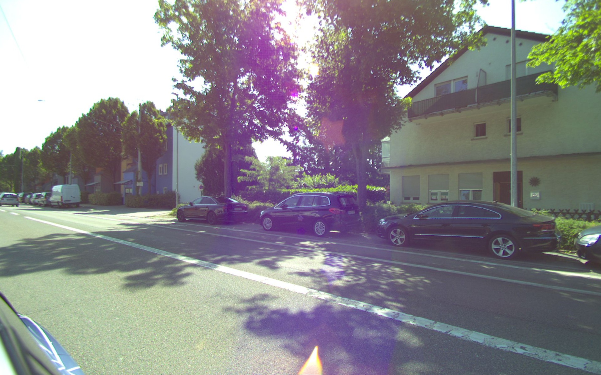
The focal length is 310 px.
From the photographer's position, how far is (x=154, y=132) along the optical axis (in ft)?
106

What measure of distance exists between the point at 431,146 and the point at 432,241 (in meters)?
12.0

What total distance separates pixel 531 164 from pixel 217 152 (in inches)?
773

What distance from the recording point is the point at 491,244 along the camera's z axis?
26.2ft

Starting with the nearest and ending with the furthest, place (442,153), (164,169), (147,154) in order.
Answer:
(442,153) → (147,154) → (164,169)

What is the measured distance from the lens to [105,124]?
3764cm

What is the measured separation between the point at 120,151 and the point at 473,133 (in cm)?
3801

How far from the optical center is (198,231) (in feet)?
42.9

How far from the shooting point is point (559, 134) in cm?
1453

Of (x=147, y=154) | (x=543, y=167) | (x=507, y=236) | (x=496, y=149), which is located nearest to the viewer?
(x=507, y=236)

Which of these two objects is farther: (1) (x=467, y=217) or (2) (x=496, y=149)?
(2) (x=496, y=149)

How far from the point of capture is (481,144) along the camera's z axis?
17028mm

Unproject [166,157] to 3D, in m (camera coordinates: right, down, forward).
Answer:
(-15.01, -3.23, 36.19)

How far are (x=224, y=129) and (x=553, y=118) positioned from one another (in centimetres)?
1679

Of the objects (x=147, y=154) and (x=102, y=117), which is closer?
(x=147, y=154)

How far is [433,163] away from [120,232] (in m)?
17.0

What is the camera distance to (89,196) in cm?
4579

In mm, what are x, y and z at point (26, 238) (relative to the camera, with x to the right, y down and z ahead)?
(-8749, 1644, 10155)

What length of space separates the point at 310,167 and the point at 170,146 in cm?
1619

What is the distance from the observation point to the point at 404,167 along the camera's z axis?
19.2 m

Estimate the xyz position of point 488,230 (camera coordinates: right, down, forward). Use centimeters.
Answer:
(484, 108, 784)

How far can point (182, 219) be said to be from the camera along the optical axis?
1748 centimetres

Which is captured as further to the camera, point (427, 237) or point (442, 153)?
point (442, 153)
